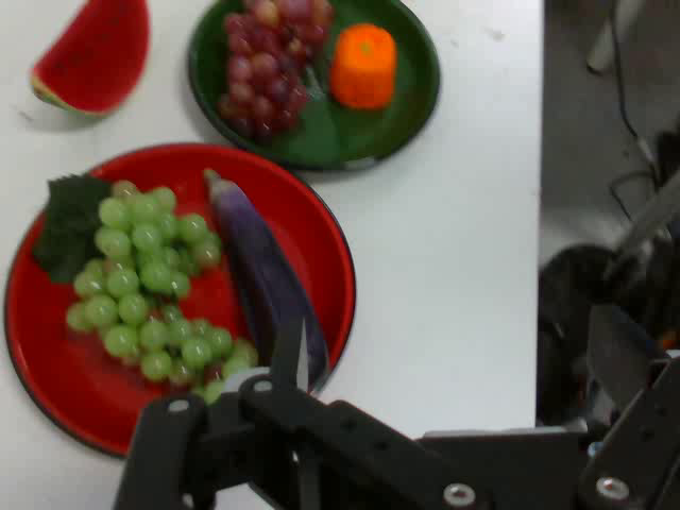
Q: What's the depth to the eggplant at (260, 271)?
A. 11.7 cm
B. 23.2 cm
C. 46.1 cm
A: C
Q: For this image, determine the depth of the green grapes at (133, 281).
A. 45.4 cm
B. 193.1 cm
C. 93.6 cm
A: A
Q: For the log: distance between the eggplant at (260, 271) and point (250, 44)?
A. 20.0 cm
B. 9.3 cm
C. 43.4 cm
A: A
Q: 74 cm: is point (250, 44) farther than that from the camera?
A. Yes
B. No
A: B
